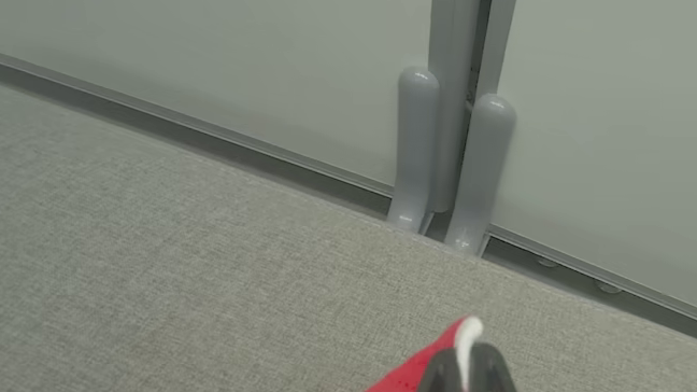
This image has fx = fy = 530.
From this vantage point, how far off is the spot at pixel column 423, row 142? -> 52.8cm
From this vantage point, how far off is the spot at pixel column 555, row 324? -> 19.7cm
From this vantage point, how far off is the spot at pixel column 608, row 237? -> 49.7cm
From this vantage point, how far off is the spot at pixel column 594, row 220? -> 49.4cm
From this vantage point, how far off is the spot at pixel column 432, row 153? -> 53.2cm
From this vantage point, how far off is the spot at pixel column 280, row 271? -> 21.4cm
